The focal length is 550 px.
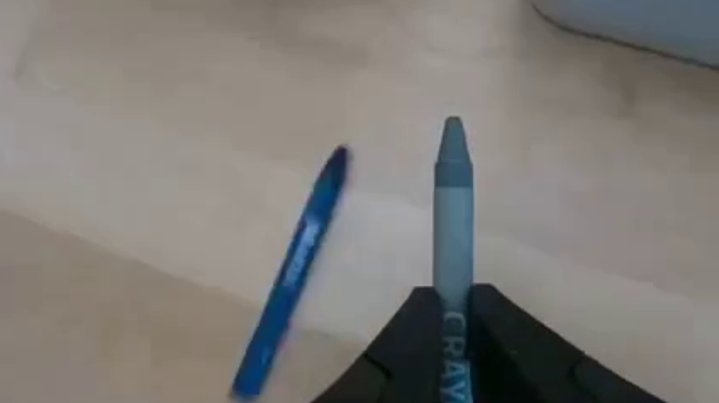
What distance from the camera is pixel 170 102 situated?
208 mm

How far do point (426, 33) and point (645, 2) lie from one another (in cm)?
7.2

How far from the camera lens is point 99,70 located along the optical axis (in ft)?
0.710

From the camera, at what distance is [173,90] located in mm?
208

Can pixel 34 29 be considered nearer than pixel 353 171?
No

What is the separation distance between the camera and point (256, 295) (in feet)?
0.620

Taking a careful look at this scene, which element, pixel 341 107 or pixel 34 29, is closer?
pixel 341 107

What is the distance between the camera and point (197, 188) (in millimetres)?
200

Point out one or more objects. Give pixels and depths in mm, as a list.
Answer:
- grey crayon [450,229]: 104 mm

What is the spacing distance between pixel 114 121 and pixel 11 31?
0.205ft

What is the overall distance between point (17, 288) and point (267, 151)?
10.7cm

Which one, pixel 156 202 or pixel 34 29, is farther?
pixel 34 29

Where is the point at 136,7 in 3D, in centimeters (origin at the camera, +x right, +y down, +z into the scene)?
(-8.5, -7.4, 21.7)

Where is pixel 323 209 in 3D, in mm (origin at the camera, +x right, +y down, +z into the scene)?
(-12, 3, 184)

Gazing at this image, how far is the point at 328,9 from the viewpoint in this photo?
0.657 feet

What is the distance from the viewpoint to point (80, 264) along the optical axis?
8.07 inches

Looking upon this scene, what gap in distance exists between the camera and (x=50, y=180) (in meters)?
0.213

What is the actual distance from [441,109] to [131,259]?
12.2 centimetres
